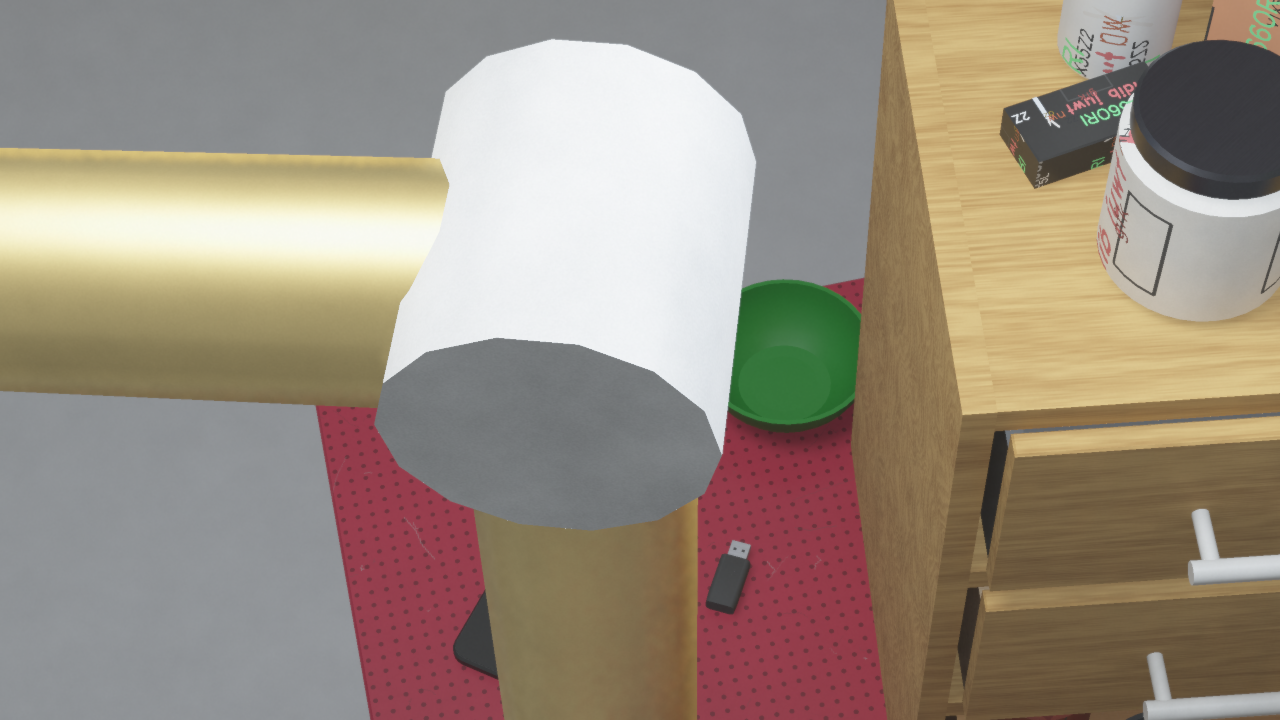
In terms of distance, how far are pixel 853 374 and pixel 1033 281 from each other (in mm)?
472

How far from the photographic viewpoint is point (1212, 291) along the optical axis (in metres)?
1.001

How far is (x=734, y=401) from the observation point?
1510 millimetres

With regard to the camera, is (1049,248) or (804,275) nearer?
(1049,248)

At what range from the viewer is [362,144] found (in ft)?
8.256

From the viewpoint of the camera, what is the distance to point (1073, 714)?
49.68 inches

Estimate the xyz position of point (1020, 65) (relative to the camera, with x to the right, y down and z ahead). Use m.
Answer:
(0.179, -0.139, 1.113)

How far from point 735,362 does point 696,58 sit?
1.094 m

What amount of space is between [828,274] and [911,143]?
1293mm

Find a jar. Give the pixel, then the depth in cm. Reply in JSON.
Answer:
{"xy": [1197, 184], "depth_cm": 95.3}

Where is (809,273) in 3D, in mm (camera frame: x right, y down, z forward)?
(172, -88, 2401)

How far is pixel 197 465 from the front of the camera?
2.291m

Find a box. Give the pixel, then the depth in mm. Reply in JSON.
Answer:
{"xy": [1069, 126], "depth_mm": 1065}

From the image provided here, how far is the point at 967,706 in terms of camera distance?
120.8 centimetres

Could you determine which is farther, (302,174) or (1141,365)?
(1141,365)

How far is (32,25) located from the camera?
8.626 ft

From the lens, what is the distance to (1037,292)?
1038 mm

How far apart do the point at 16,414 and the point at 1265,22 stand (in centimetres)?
159.8

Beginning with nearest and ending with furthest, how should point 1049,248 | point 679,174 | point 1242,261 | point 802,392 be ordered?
point 679,174
point 1242,261
point 1049,248
point 802,392
